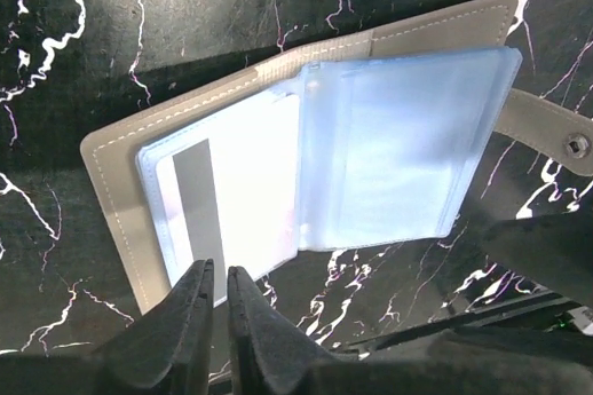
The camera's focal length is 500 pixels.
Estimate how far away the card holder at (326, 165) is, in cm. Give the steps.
Real span ≈ 13.0 cm
Edge pixels: (147, 199), (494, 124)
Span in the image = √((494 - 147)² + (199 - 124)²) = 355 px
Distance = focal length × real span / span in the image = 500 × 13.0 / 355 = 18.3 cm
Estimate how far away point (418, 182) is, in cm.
19.9
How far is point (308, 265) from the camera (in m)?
0.254
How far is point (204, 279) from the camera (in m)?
0.131
